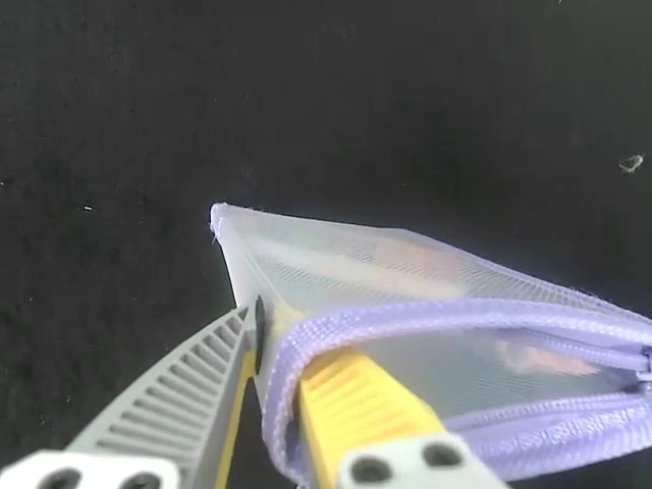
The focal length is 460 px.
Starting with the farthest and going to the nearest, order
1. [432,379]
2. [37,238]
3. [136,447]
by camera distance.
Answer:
[37,238] > [432,379] > [136,447]

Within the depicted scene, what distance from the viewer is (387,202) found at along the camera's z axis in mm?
309

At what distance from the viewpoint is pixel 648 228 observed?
0.350m

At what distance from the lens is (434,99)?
0.318 metres

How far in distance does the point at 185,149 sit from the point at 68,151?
65mm

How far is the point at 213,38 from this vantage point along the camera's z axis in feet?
0.943

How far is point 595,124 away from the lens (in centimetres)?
34.5

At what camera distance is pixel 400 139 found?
312 millimetres

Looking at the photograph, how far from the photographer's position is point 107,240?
271 millimetres

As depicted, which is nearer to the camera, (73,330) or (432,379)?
(432,379)

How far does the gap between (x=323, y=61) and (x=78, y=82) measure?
14.8cm

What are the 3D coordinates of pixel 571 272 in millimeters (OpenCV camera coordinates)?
(184, 24, 335)

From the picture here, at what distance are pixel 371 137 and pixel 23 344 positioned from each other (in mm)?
242

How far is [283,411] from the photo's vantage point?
0.106 m

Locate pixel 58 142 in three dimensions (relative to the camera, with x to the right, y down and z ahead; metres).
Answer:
(-0.147, -0.055, 0.267)

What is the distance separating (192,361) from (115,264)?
0.620 feet

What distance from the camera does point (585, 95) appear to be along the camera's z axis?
344mm

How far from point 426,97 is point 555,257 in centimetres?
14.7

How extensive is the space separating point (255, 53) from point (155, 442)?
0.261m

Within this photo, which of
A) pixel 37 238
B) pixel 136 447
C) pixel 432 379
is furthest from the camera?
pixel 37 238

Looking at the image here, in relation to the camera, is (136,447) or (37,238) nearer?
(136,447)

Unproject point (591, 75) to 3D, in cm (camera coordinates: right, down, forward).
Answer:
(20.6, -12.1, 34.6)

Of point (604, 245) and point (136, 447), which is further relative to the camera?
point (604, 245)
